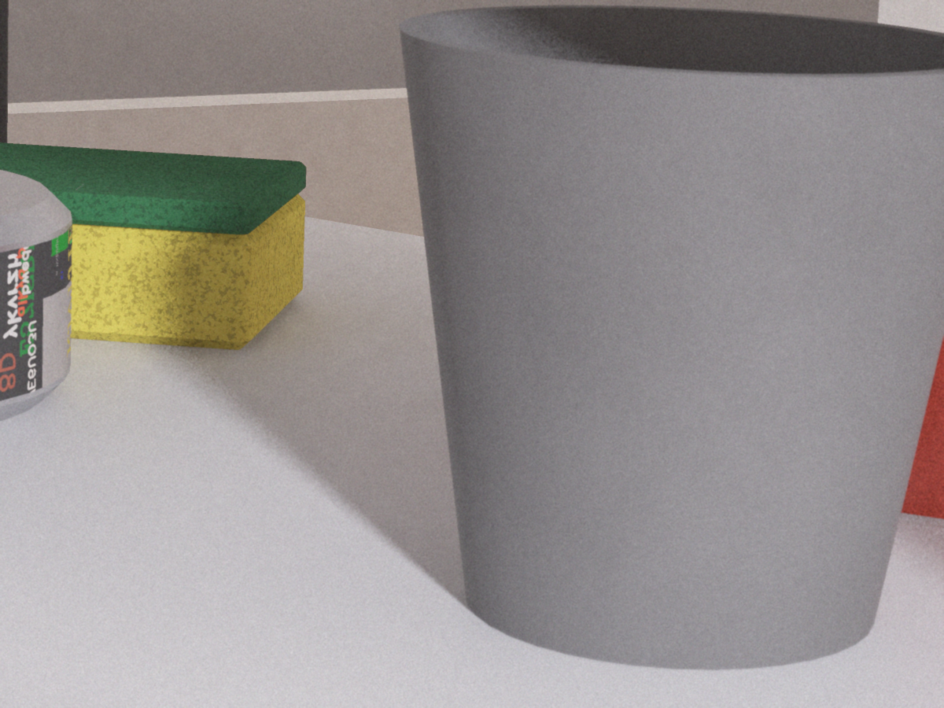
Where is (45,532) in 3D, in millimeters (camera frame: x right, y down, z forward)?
(-62, 26, 429)

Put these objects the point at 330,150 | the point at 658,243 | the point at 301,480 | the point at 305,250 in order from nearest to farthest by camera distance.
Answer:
1. the point at 658,243
2. the point at 301,480
3. the point at 305,250
4. the point at 330,150

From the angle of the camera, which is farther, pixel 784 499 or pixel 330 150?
pixel 330 150

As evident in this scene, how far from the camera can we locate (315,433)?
19.42 inches

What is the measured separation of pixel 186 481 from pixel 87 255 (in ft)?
0.337

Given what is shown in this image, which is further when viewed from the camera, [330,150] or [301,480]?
[330,150]

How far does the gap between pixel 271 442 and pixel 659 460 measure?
0.130m

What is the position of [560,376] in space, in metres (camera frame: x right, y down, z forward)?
(0.011, 0.003, 0.370)

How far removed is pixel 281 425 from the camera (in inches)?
19.59

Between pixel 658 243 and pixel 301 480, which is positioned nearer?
pixel 658 243

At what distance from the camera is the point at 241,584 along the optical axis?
1.338ft

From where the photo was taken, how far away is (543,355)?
0.370 metres

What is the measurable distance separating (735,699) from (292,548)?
8.4cm

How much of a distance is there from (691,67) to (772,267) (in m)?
0.074

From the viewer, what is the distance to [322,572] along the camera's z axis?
0.415m

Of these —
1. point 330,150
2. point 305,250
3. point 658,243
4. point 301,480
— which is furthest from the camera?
point 330,150

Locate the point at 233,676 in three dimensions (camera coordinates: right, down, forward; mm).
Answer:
(-30, 41, 369)

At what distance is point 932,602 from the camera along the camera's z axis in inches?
16.24

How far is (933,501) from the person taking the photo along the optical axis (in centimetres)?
45.6

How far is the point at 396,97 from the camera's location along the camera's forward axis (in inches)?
35.69

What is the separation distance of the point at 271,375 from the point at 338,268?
10.6 cm

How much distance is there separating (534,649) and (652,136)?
0.240 ft

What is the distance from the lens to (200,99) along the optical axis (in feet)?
2.895
